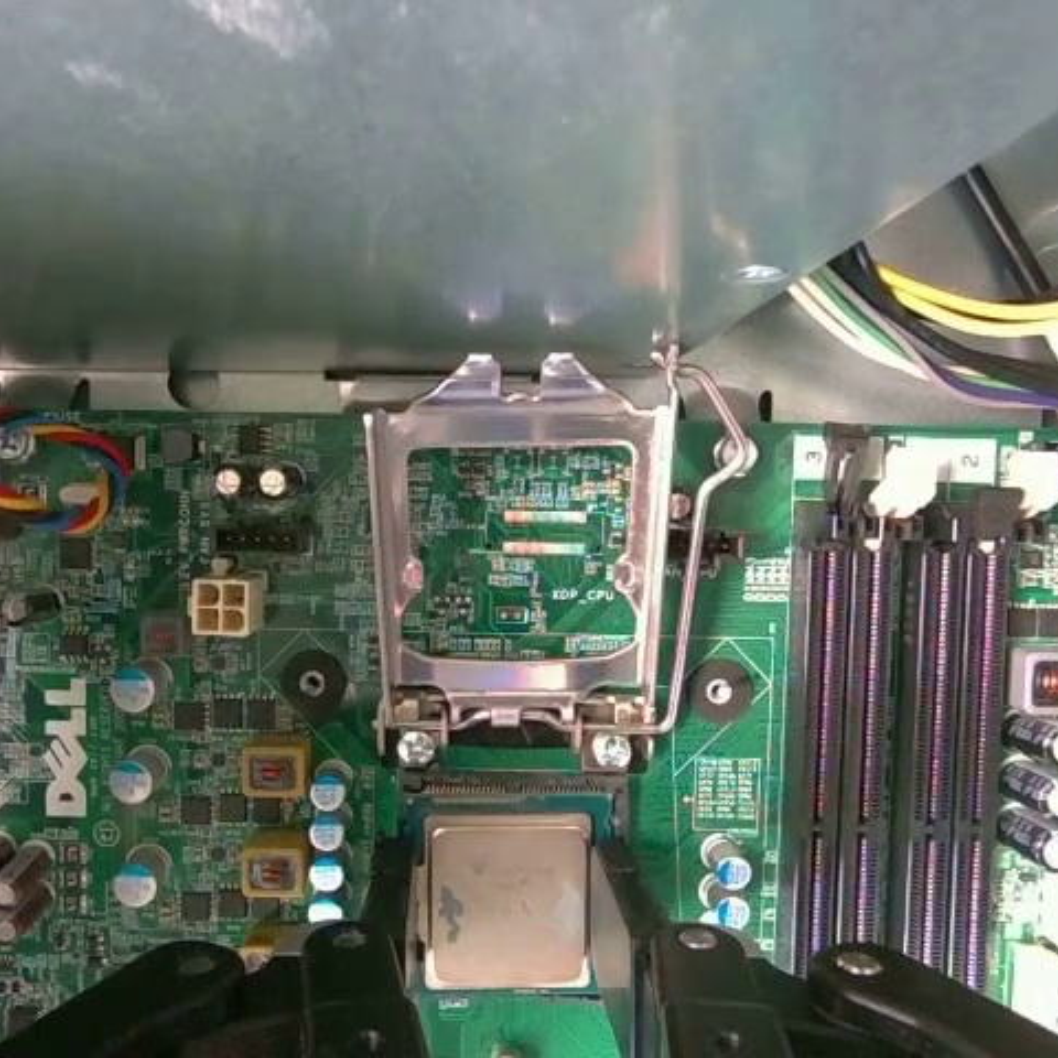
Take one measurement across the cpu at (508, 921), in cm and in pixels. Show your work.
Physical size ~ 3.3 cm
Edge pixels: (508, 814), (508, 988)
Size in pixels = 988 - 814 = 174 px
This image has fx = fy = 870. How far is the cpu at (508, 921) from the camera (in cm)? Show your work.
Depth = focal length * physical size / size in pixels = 870 * 3.3 / 174 = 16.5 cm
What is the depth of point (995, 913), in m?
0.162
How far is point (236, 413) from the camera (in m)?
0.159
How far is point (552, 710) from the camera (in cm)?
15.5
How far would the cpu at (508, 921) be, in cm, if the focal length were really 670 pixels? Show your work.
Depth = focal length * physical size / size in pixels = 670 * 3.3 / 174 = 12.7 cm
